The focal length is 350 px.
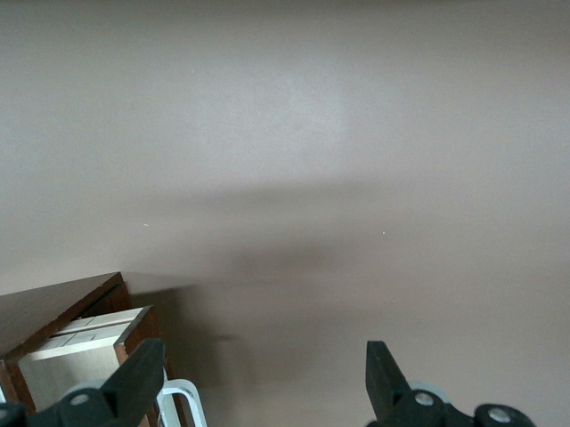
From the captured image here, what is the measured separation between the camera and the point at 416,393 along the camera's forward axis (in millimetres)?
108

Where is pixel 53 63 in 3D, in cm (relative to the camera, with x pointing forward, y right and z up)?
(43.9, -29.9, 19.8)

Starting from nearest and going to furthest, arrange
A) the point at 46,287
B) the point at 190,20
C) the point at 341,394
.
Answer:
1. the point at 190,20
2. the point at 46,287
3. the point at 341,394

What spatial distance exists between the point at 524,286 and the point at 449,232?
146mm

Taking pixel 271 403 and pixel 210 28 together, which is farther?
pixel 271 403

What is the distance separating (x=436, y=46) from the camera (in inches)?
17.41

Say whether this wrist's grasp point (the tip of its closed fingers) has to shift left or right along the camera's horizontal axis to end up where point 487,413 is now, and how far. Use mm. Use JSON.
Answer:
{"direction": "right", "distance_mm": 69}

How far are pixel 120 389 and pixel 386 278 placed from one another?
0.44m

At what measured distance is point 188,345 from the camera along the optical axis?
0.52 metres

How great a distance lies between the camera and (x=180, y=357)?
0.52m

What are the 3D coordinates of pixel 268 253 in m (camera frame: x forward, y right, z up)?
(0.493, -0.028, -0.051)

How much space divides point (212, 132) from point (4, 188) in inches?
11.70

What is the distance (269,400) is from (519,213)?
0.47 metres

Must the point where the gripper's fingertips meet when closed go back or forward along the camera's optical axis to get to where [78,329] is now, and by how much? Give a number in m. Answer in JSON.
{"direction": "forward", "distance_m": 0.193}

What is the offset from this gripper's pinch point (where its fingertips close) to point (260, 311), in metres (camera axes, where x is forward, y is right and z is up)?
(0.348, -0.029, -0.086)

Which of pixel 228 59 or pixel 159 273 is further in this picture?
pixel 159 273

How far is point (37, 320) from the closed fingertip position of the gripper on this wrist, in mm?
324

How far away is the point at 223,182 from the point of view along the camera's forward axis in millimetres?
472

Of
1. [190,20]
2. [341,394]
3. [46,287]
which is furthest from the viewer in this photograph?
[341,394]

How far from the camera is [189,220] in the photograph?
1.581ft

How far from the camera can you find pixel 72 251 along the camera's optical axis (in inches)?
19.24

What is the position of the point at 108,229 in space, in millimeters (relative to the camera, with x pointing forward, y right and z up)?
(483, -253, -16)

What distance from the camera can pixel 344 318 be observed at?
515 mm

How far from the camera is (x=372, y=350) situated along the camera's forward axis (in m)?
0.14

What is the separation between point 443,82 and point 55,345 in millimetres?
537

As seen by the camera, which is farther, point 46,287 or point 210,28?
point 46,287

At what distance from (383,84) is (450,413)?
1.406 feet
